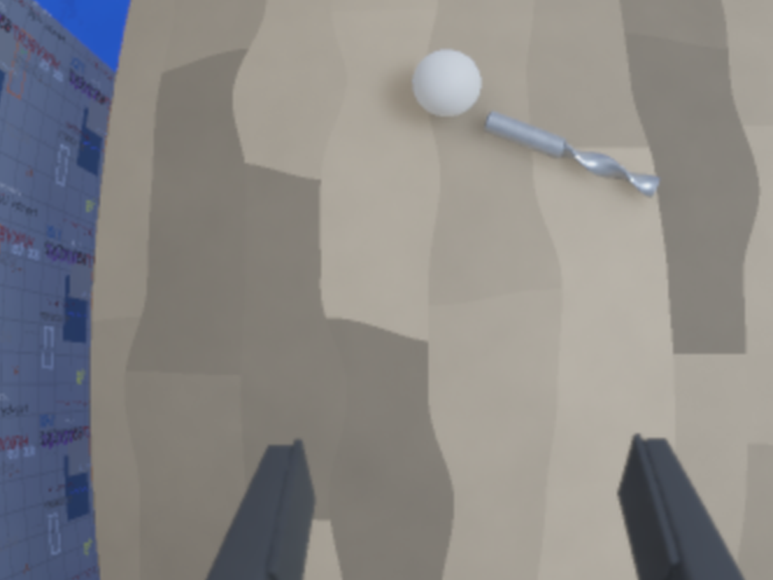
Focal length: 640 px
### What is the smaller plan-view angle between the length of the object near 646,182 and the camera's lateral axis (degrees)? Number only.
23

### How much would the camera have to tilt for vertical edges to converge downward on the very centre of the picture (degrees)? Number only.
10

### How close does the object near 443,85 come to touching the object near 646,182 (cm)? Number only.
0.9

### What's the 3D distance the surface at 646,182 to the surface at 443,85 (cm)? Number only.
10.8

